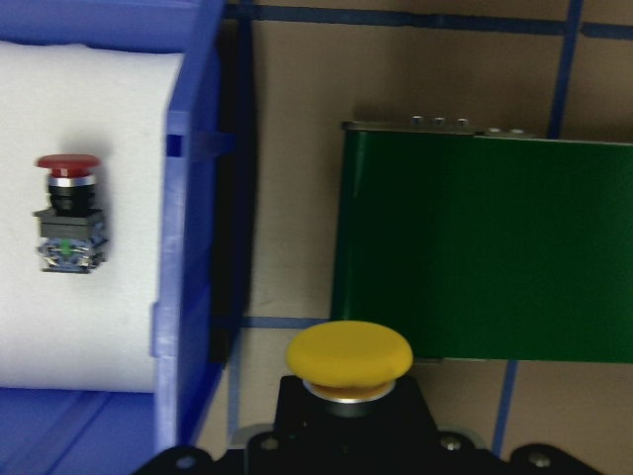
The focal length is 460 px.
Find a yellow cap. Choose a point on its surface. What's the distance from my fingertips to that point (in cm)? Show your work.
Where the fingertips would meet: pixel (354, 403), depth ~ 16.0 cm
Yellow cap: pixel (346, 353), depth ~ 14.4 cm
Ahead = object depth - fingertip depth = 14.4 - 16.0 = -1.6 cm
Right of the fingertips ~ -0.4 cm
Down from the fingertips ~ -2.1 cm
Straight-line distance = sqrt(ahead**2 + right**2 + down**2) = sqrt((-1.6)**2 + (-0.4)**2 + (-2.1)**2) = 2.7 cm
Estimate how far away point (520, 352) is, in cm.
31.9
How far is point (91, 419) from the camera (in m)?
0.334
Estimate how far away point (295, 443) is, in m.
0.112
